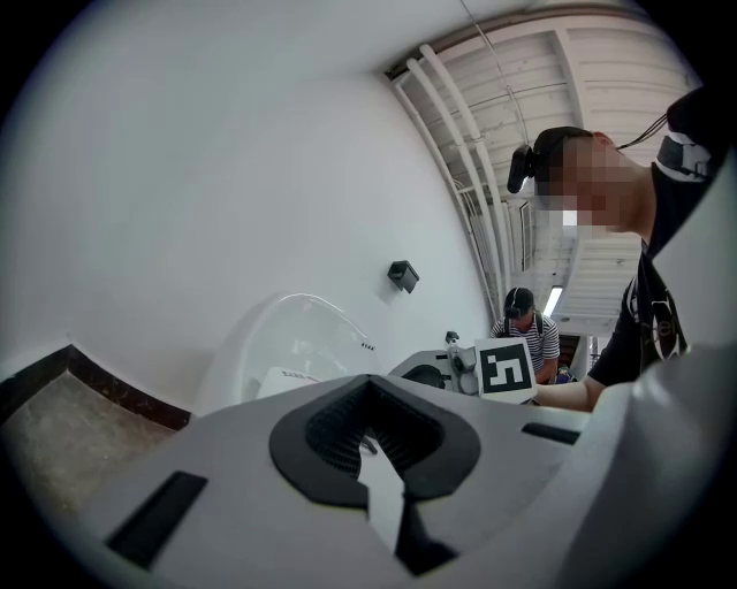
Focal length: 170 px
Tell me the distance from the viewpoint to pixel column 480, row 204. Report lengths in meters.

1.75 m.

Seen from the camera, which is farther off, pixel column 511, row 230 or pixel column 251, row 351?

Pixel column 511, row 230.

How far into the scene is pixel column 499, row 257, counting from the camera in meters?

2.25 m.

Taking depth into account, what's the distance between pixel column 412, row 230 and pixel column 251, row 351 in meters?

1.19 m.

Compute the depth of pixel column 412, row 230 in camera coordinates. Report lengths in meters.

1.17 m.

Give the depth of pixel column 245, row 359 relative to the camera. Report lengths in meters.

0.18 m.

How much distance lies between pixel column 480, row 204 and pixel column 419, row 136, point to point in meters?

1.05 m.

